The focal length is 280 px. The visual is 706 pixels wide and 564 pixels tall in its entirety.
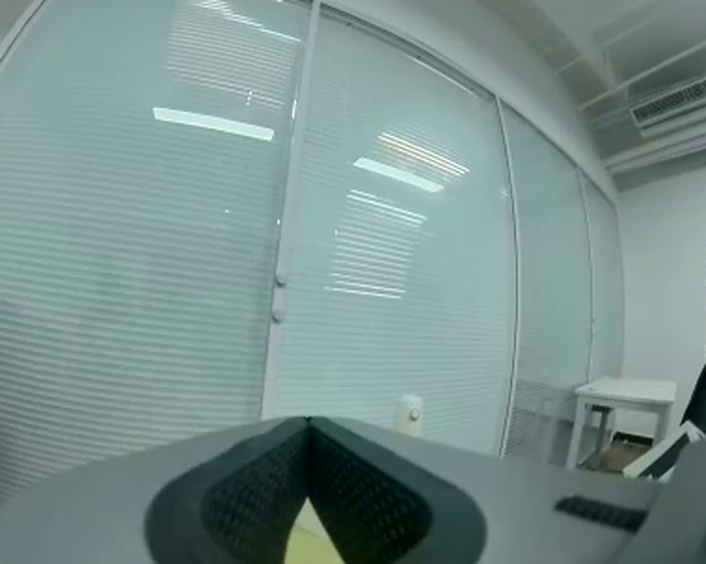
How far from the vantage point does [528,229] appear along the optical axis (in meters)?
1.291

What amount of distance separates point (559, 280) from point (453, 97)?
3.602 ft

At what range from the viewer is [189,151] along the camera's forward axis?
0.619 metres

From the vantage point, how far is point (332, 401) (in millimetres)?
756

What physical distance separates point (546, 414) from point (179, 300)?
5.779 ft

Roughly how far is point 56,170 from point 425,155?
3.824 feet

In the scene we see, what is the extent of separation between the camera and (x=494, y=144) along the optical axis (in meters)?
1.245

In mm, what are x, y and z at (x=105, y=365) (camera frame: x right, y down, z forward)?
(-567, 200, 483)

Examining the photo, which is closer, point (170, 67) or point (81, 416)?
point (81, 416)

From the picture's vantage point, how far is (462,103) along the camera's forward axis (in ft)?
3.848

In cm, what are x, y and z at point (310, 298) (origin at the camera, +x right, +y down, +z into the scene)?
(-11.5, 4.6, 75.0)

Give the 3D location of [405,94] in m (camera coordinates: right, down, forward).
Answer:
(0.227, -0.740, 1.002)

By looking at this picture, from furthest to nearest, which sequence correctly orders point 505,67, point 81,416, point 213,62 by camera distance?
point 505,67 > point 213,62 > point 81,416

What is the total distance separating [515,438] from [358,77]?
1655 mm

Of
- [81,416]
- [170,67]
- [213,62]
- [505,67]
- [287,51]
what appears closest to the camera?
[81,416]

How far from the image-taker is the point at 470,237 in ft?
3.518

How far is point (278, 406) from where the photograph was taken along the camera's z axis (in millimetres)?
681

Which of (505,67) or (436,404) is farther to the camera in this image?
(505,67)

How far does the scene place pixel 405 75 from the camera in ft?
3.341

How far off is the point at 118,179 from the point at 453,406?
1.266 m

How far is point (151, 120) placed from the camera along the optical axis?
0.568 m

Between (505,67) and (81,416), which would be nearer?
(81,416)

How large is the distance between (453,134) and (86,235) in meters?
1.326
